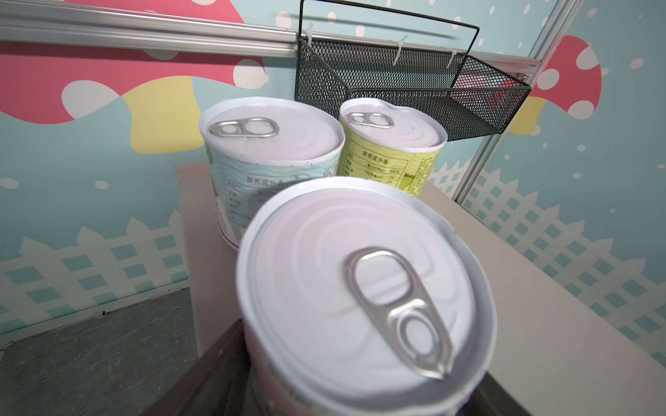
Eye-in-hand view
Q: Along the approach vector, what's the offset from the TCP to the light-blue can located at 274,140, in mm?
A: 56 mm more.
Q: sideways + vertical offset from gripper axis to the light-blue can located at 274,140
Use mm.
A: You'd move 30 mm to the left and 60 mm up.
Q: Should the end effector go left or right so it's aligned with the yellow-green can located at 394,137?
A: Should be right.
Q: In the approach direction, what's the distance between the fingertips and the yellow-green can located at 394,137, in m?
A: Looks like 0.087 m.
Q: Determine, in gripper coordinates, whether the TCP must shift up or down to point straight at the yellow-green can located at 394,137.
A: The gripper should go up.
